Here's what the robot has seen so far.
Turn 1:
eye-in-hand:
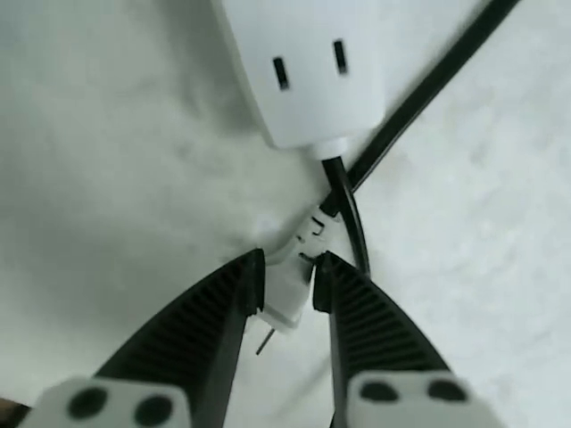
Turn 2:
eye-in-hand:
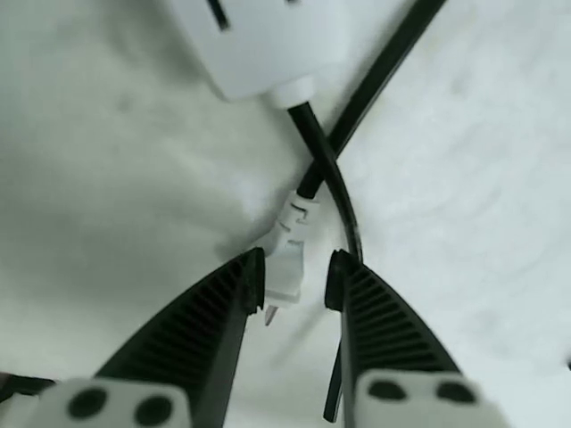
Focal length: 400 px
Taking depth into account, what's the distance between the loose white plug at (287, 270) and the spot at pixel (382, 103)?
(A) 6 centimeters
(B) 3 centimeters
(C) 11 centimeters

(A)

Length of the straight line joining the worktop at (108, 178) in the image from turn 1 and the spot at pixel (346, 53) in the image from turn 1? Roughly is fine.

6 centimeters

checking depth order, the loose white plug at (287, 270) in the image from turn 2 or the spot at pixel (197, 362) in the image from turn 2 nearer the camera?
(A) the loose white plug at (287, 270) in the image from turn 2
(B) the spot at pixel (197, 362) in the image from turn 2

(B)

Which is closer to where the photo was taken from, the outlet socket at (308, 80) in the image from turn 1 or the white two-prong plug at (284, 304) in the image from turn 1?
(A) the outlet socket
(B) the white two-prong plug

(A)

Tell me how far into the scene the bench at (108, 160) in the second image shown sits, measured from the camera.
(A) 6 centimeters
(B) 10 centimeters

(B)

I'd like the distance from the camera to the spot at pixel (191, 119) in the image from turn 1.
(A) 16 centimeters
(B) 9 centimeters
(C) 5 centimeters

(B)

